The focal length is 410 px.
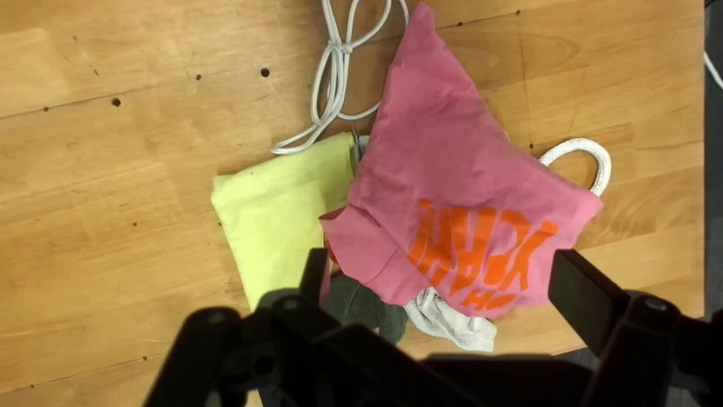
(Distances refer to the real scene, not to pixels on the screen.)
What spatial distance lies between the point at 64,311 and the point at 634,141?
725 millimetres

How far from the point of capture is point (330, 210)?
1.579 ft

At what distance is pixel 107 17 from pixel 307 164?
0.247 meters

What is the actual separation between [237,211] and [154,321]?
184 mm

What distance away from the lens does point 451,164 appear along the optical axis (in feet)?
1.345

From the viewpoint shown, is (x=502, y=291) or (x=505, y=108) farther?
(x=505, y=108)

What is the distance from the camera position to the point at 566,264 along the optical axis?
149 millimetres

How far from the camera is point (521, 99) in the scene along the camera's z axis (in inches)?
19.18

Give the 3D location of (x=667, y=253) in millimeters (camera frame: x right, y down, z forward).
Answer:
(417, 64, 567)

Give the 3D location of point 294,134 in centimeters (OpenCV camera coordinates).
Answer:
(-7.7, -8.2, 46.9)

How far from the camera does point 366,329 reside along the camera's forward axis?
0.096 metres

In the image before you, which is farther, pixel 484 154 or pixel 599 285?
pixel 484 154

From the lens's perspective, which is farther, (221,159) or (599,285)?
(221,159)

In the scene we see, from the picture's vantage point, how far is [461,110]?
0.431 meters

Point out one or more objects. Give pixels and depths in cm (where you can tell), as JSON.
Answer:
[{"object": "knotted white rope", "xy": [340, 48]}, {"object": "white rag", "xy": [451, 323], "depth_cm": 52.9}]

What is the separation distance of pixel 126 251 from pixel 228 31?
0.275 meters

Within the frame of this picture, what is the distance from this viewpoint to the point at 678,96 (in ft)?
1.672

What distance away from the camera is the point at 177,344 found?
3.83 inches
